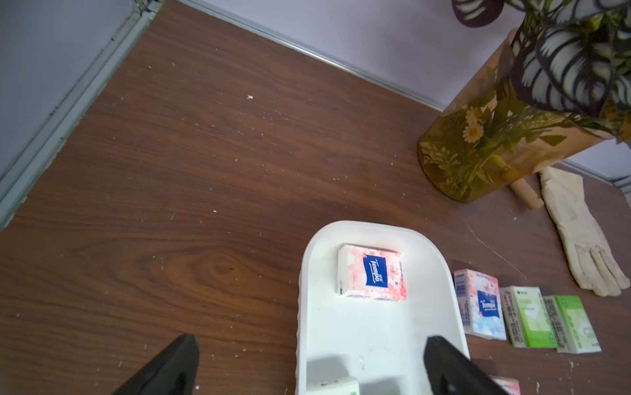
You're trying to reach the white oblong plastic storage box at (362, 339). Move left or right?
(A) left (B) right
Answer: (B)
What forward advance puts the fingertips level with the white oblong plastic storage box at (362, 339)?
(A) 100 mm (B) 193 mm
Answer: (A)
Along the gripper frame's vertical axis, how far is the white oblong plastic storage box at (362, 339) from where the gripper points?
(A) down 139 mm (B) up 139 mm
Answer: (A)
